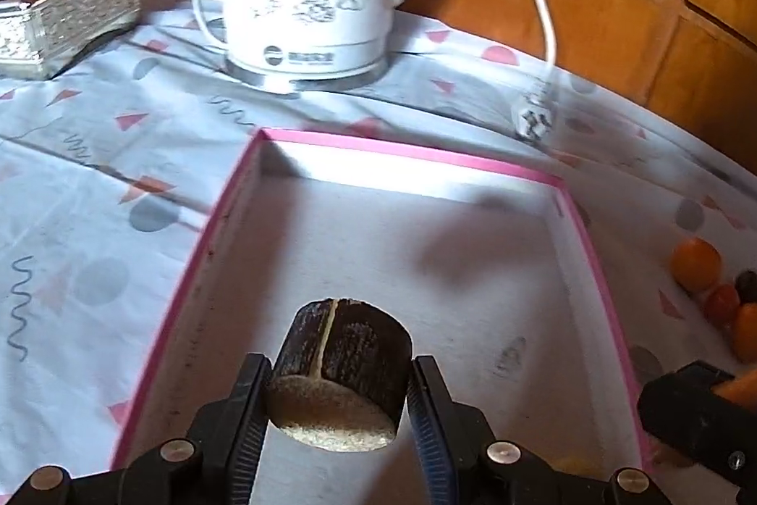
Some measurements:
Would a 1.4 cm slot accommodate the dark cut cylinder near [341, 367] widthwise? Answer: No
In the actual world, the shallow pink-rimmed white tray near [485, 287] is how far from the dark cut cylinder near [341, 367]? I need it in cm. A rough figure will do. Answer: 14 cm
